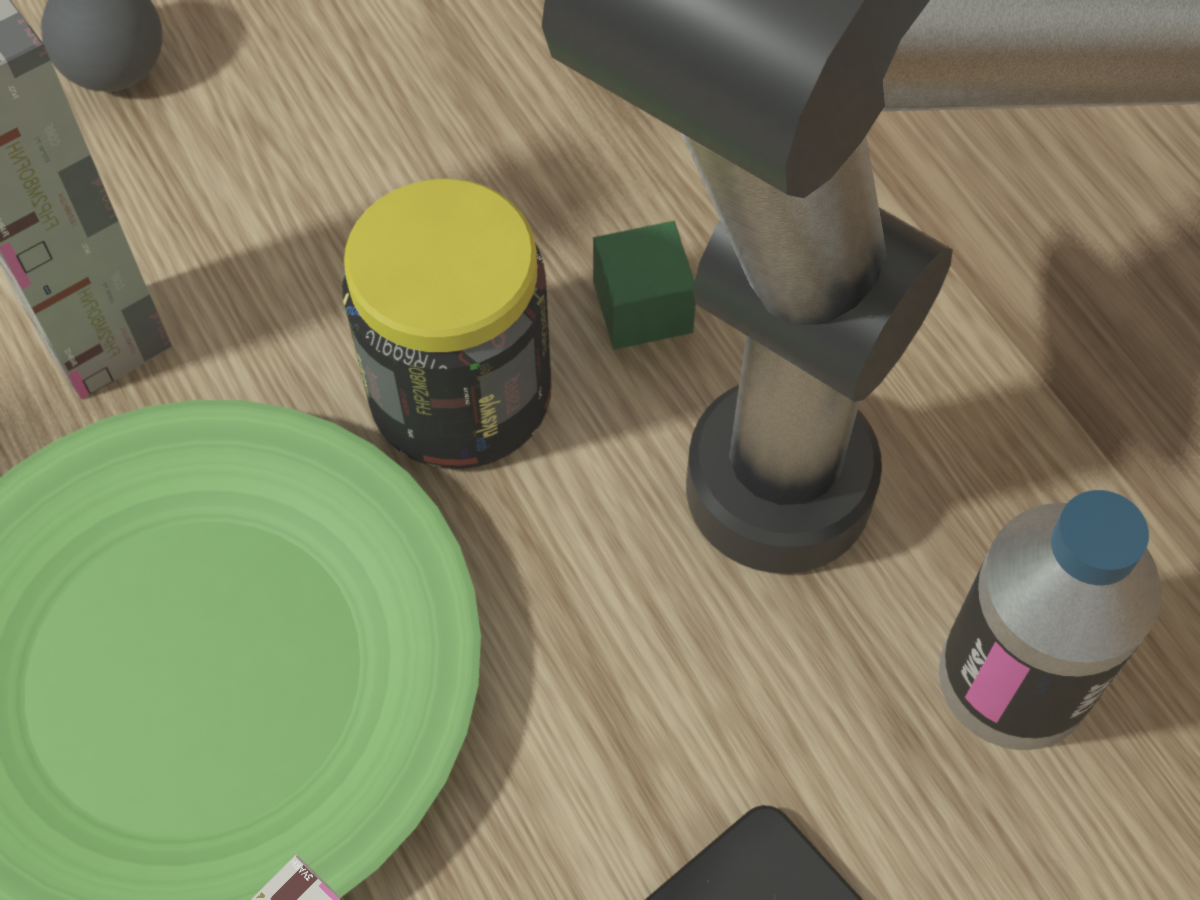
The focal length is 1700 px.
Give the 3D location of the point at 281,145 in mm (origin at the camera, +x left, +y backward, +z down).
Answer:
(155, -828, -148)

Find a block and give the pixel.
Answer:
(644, 284)

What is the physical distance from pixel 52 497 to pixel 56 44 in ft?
0.75

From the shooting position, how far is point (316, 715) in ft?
2.25

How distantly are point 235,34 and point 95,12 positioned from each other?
0.272 ft

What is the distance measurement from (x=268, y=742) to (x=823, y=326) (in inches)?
11.25

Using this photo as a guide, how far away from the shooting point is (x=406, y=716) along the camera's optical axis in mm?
678

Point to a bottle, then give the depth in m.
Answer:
[1050,620], 0.593 m

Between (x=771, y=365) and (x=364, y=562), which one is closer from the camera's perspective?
(x=771, y=365)

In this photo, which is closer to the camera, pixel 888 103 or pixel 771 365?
pixel 888 103

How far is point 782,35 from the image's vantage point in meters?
0.35

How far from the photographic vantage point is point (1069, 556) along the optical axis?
57.3 cm

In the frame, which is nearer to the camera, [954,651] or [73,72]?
[954,651]

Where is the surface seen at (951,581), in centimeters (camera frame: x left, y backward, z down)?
(-14.9, -71.8, 5.6)

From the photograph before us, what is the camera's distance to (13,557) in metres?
0.71

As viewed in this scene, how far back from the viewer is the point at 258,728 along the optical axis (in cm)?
68.4

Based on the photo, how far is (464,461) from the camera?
0.73 meters

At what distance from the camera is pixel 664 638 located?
0.71m

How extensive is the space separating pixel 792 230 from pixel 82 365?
391 millimetres
